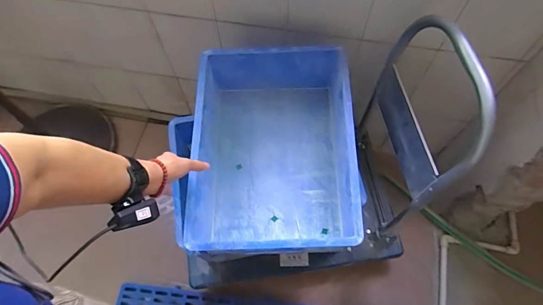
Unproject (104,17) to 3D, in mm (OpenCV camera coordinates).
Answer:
(-536, -433, 1115)

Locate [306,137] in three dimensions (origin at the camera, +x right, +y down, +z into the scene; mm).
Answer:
(94, -40, 927)

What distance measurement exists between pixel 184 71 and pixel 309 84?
521mm

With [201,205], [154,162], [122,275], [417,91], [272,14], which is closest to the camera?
[154,162]

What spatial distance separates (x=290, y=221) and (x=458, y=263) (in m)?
0.795

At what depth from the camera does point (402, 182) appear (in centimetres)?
137.7

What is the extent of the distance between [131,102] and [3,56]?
0.491 metres

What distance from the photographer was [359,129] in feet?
3.900

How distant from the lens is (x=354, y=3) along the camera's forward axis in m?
0.893

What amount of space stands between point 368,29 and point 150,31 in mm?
689

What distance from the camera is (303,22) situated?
968 mm

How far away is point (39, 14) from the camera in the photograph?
114.5 cm

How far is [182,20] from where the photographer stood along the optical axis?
3.427ft

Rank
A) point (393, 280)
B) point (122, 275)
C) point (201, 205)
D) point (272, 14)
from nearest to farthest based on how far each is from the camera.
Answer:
point (201, 205) < point (272, 14) < point (393, 280) < point (122, 275)

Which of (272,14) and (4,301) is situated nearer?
(4,301)

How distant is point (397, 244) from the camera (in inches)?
44.35

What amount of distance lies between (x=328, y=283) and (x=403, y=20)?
893 millimetres

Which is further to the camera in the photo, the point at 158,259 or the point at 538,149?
the point at 158,259

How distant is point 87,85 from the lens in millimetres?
1484

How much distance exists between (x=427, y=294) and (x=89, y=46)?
4.793 ft

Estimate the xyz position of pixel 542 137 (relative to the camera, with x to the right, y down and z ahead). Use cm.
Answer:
(61.2, -3.5, 78.7)

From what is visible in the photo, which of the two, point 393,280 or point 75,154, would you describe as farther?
point 393,280

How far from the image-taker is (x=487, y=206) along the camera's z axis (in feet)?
3.438
